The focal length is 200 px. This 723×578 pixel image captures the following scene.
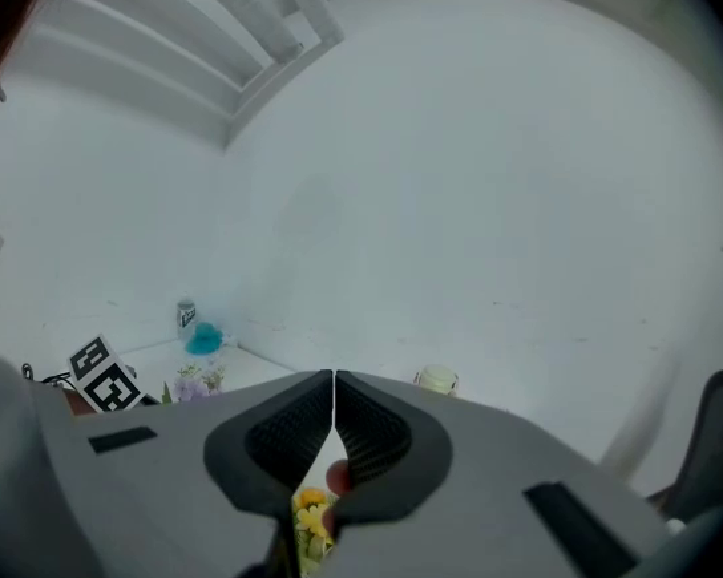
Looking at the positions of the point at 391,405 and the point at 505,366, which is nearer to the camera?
the point at 391,405

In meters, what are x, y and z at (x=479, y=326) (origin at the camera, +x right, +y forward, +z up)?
(0.284, 0.457, -0.092)

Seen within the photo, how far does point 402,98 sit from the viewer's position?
43.6 cm

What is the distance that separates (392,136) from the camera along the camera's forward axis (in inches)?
18.11

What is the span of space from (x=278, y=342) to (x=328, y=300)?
244mm

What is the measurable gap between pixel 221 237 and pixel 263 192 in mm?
269

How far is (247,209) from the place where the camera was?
2.020 ft

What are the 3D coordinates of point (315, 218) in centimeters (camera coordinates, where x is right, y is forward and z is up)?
(-13.0, 54.6, 20.3)

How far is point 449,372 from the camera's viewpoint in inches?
14.88

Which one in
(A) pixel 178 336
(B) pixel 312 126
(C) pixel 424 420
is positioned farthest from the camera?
(A) pixel 178 336

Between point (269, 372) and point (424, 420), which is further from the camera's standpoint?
point (269, 372)

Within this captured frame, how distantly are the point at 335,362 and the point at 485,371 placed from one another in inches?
15.92

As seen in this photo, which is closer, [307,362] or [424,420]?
[424,420]

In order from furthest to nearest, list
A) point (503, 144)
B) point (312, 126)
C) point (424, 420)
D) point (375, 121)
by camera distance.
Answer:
point (312, 126), point (375, 121), point (503, 144), point (424, 420)

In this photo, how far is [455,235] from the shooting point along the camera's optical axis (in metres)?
0.451

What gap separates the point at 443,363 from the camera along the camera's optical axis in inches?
19.28

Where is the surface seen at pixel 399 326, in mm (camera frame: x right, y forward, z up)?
(97, 512, -95)

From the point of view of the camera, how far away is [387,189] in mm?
482

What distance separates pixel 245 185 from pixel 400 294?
0.668 m

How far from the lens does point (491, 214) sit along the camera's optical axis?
0.421 m

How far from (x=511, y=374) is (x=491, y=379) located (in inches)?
2.09

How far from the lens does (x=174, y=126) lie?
410mm

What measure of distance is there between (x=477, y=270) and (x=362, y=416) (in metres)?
0.462
